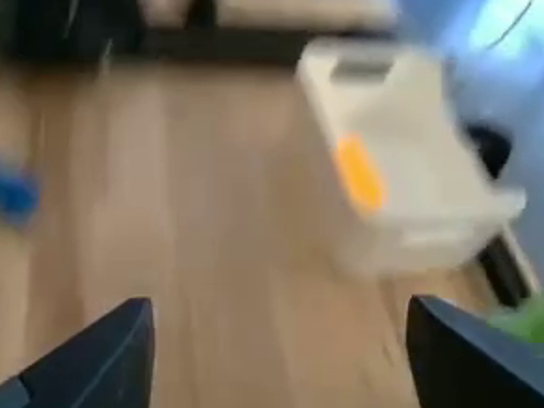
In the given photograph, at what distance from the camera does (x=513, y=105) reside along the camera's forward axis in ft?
7.29

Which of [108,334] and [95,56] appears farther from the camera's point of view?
[95,56]

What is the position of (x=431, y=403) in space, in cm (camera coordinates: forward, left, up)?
(9.7, -2.5, -3.2)

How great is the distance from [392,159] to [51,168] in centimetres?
31.4

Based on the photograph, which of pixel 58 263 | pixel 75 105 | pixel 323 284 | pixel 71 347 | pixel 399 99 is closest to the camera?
pixel 71 347

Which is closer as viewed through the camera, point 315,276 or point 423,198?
point 315,276

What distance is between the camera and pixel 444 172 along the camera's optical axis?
0.59 meters

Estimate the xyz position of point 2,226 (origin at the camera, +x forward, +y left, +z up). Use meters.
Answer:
(0.446, 0.206, -0.017)

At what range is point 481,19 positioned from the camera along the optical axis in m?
2.55

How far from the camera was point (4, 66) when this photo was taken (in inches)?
22.11

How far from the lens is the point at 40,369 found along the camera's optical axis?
74 mm

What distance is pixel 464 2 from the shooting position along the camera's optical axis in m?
2.62

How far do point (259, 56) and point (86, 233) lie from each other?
28.1 centimetres

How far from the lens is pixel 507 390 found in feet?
0.25

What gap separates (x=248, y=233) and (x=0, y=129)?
234mm

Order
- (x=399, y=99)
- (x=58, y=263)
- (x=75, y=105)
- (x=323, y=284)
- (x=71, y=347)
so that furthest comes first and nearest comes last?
(x=399, y=99), (x=75, y=105), (x=323, y=284), (x=58, y=263), (x=71, y=347)

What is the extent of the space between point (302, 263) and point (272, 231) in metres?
0.04

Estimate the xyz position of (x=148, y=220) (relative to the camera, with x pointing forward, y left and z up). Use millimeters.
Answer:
(479, 100, -14)

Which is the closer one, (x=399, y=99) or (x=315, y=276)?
(x=315, y=276)

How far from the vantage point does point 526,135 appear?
212.5 centimetres

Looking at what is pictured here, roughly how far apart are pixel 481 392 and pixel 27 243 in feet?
1.37

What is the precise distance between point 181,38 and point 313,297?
1.045ft

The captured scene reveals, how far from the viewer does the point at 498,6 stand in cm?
265.2
